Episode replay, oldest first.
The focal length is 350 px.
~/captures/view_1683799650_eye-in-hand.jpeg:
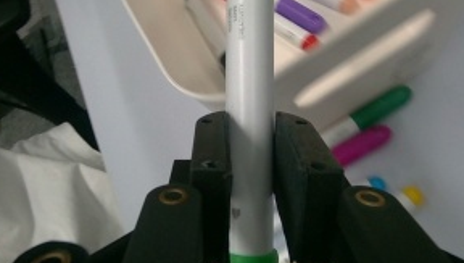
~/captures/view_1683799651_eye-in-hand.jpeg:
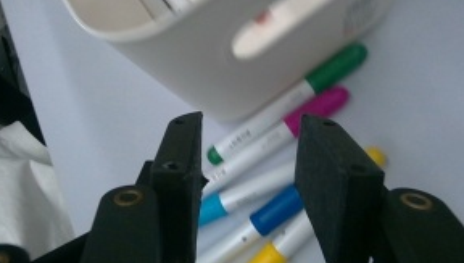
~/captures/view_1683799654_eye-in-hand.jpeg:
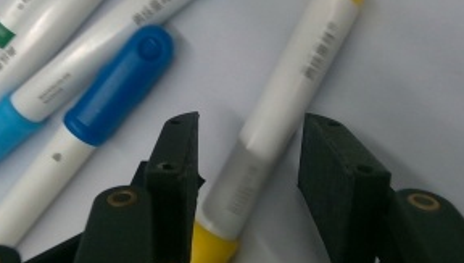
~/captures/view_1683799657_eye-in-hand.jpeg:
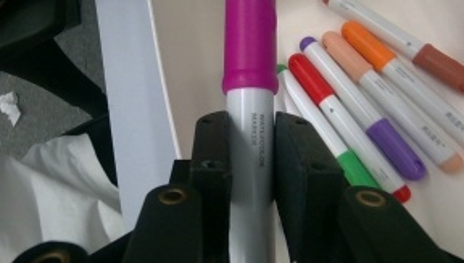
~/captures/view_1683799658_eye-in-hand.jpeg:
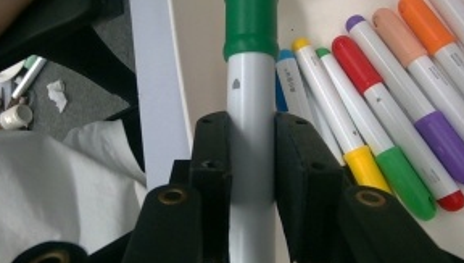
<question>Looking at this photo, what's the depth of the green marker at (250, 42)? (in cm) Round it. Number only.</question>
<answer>9</answer>
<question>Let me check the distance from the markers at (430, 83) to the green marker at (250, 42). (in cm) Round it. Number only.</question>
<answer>18</answer>
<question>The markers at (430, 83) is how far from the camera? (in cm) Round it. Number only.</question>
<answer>23</answer>
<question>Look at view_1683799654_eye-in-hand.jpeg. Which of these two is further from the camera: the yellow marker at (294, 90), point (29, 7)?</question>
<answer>point (29, 7)</answer>
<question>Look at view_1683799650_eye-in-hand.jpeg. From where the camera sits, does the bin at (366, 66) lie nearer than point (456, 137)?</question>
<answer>Yes</answer>
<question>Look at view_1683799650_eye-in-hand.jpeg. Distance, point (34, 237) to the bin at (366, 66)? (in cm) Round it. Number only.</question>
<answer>39</answer>
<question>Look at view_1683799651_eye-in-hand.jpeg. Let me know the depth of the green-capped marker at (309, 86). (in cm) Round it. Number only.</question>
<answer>25</answer>
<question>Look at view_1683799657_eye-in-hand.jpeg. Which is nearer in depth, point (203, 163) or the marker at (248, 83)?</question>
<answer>point (203, 163)</answer>
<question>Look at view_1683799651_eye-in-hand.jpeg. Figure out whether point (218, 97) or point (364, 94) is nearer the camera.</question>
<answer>point (218, 97)</answer>
